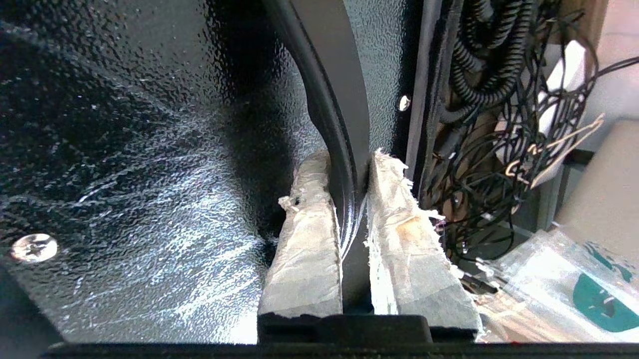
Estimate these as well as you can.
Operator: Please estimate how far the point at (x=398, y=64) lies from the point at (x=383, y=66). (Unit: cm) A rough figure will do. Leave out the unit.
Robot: 2
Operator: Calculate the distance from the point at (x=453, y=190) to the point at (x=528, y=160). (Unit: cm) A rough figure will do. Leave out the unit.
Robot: 16
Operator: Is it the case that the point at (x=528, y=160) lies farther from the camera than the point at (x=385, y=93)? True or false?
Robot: true
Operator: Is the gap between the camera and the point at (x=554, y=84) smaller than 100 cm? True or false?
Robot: true
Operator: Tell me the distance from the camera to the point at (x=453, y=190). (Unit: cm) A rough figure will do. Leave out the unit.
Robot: 59
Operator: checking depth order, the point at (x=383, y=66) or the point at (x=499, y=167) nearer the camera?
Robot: point at (x=383, y=66)
